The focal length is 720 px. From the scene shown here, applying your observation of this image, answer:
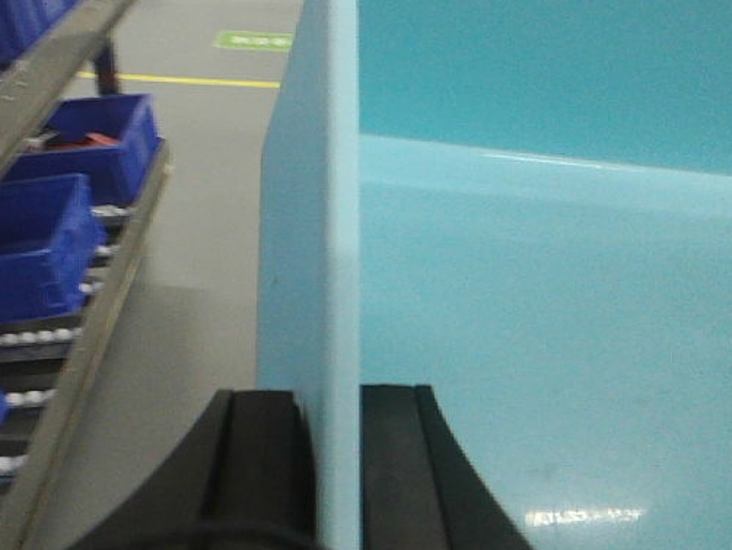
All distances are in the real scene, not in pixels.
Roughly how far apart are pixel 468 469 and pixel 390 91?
0.563 feet

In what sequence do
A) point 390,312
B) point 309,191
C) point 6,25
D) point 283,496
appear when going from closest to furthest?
point 283,496 < point 309,191 < point 390,312 < point 6,25

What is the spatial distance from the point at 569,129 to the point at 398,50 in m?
0.063

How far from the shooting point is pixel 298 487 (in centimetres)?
9.4

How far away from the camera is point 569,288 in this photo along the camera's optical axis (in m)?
0.236

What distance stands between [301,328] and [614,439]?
0.128m

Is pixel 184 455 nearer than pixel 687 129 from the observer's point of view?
Yes

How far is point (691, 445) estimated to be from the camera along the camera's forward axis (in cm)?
23.1

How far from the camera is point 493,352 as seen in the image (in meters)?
0.225

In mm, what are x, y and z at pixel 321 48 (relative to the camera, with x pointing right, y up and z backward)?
(-9, 48, -151)

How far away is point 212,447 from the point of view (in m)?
0.096

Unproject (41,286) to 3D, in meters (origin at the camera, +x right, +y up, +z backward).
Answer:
(-0.580, -0.022, -1.259)

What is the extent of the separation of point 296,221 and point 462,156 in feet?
0.328

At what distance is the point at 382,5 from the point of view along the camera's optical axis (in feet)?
0.757

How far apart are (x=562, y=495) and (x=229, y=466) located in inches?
5.61

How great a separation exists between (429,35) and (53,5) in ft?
3.263

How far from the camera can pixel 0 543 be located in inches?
41.85

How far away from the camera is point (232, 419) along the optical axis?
0.105m

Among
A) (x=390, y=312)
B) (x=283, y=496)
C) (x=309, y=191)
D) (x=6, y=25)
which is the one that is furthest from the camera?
(x=6, y=25)

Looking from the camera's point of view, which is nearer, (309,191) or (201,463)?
(201,463)

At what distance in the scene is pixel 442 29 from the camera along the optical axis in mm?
233

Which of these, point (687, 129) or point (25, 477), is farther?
point (25, 477)

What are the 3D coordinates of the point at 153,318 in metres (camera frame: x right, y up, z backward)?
(-0.554, -0.115, -1.859)
